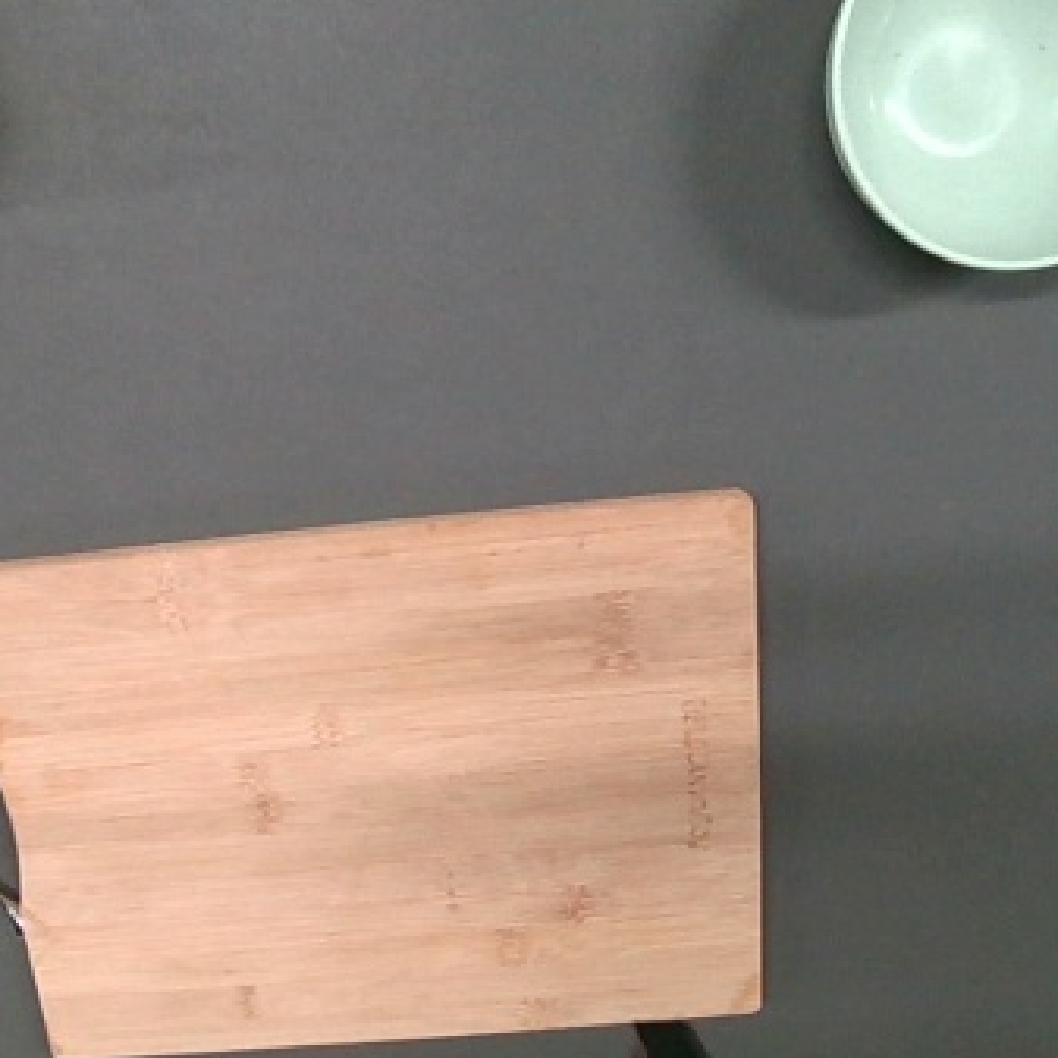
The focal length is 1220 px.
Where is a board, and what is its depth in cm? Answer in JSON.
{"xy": [362, 773], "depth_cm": 52.4}
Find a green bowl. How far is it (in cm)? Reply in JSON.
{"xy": [1043, 58], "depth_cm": 43.5}
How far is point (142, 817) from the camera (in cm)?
53.5
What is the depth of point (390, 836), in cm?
53.3
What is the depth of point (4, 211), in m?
0.47
